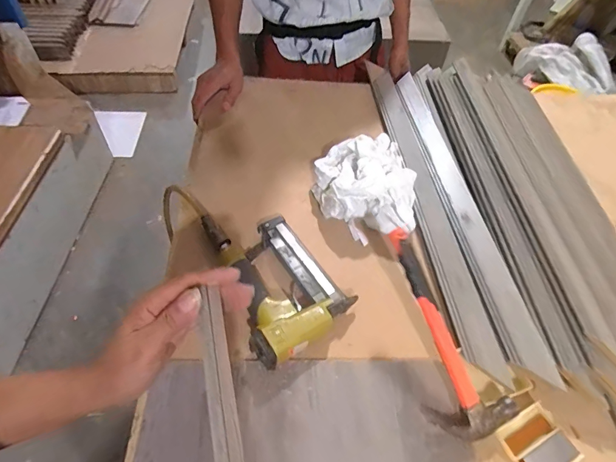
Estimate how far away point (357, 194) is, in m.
0.602
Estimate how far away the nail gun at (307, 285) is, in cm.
53.6
